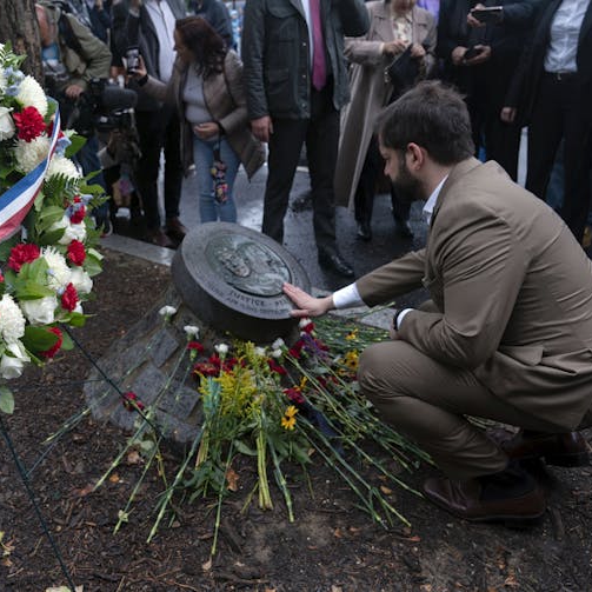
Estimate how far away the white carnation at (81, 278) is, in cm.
257.4
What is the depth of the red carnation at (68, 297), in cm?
240.4
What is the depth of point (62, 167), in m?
2.56
